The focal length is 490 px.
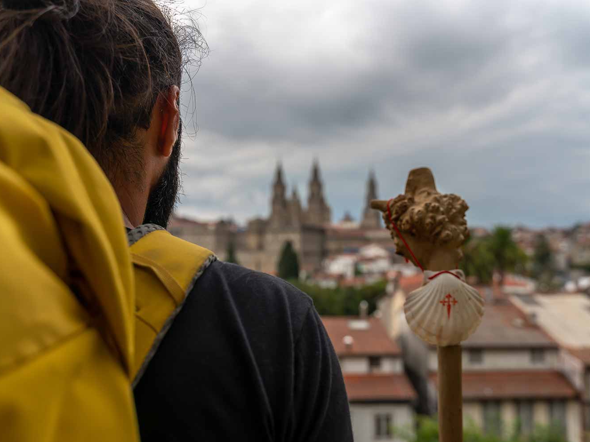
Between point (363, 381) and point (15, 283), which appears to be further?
point (363, 381)

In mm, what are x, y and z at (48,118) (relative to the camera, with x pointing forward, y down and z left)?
(741, -156, 377)

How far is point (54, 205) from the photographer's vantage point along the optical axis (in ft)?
1.70

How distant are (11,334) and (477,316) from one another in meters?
1.24

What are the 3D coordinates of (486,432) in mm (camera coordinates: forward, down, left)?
(13161, 5689, -5149)

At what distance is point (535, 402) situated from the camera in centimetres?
1400

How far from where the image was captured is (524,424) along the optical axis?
13947 millimetres

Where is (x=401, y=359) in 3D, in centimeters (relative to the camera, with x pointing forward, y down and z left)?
(1565, 445, -342)

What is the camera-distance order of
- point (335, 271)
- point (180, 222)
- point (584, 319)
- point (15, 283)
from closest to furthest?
1. point (15, 283)
2. point (584, 319)
3. point (335, 271)
4. point (180, 222)

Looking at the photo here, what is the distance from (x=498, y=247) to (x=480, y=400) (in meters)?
11.3

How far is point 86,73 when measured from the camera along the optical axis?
770mm

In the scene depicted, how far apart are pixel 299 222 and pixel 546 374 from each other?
58.0 meters

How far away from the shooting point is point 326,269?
59.1 metres

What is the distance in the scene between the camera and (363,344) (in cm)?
1515

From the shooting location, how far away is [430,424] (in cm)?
1132

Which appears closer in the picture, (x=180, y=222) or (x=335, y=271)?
(x=335, y=271)

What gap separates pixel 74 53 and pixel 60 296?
1.40 feet

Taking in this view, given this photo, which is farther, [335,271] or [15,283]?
[335,271]

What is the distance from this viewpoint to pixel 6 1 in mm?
729

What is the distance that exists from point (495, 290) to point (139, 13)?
2306 centimetres

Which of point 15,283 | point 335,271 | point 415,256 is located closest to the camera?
point 15,283

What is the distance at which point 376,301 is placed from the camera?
32.2 m

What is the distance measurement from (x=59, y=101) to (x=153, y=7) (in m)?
0.31
